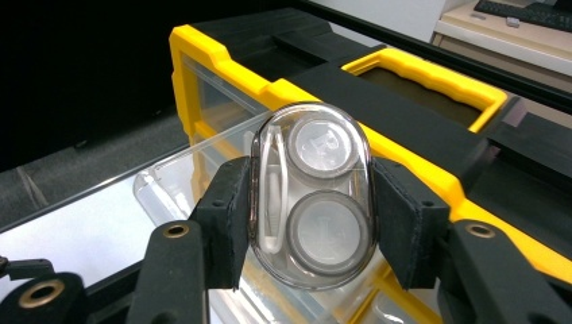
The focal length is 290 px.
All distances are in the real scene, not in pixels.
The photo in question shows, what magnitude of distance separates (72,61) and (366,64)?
1.289 meters

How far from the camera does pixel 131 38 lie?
1.245 metres

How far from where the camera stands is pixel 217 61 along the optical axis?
23.3 cm

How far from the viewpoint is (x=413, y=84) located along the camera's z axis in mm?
252

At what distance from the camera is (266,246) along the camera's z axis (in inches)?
3.08

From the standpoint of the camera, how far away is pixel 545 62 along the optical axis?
969 millimetres

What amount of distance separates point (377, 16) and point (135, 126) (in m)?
1.304

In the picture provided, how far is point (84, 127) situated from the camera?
51.67 inches

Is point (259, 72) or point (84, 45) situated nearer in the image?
point (259, 72)

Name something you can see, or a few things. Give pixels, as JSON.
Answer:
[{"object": "small clear case", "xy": [310, 196]}]

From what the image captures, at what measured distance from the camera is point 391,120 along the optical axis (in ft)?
0.587

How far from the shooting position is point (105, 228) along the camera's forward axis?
0.455 metres

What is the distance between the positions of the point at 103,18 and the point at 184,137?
2.085 ft

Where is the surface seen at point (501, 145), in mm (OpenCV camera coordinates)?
(127, -10, 171)

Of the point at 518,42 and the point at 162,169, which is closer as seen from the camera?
the point at 162,169

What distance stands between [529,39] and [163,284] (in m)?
1.375

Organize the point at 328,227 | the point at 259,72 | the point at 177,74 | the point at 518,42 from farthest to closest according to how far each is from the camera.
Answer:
the point at 518,42, the point at 177,74, the point at 259,72, the point at 328,227

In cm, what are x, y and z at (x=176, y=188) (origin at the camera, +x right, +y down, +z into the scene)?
(-6.0, 1.5, 16.1)
